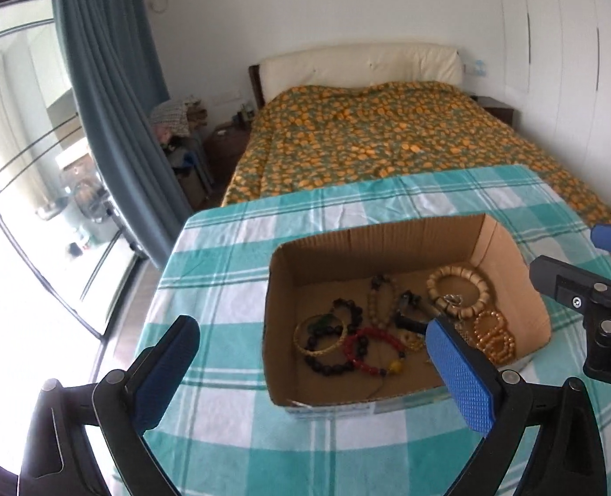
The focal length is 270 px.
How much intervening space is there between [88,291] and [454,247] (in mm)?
1795

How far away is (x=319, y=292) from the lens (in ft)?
1.242

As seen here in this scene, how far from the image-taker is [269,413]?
271mm

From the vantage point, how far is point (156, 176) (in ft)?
4.976

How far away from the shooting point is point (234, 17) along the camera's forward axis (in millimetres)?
1508

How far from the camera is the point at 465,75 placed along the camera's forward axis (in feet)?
5.745

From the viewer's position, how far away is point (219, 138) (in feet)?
6.632

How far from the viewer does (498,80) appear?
5.669ft

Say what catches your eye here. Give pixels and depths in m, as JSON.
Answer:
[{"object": "teal-and-white checked cloth", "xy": [243, 284], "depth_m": 0.424}]

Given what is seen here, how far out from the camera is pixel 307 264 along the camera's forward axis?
362 mm

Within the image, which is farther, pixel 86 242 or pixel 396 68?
pixel 86 242

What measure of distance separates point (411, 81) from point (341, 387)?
216.1 centimetres

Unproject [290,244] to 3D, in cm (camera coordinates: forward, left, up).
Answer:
(33.3, 1.8, 0.4)

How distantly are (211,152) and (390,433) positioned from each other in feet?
7.502

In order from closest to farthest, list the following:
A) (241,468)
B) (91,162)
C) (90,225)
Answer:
(241,468)
(91,162)
(90,225)

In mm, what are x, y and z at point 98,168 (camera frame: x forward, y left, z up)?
(1159, 1166, 434)

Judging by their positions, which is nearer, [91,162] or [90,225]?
[91,162]

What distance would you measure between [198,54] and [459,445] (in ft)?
8.458
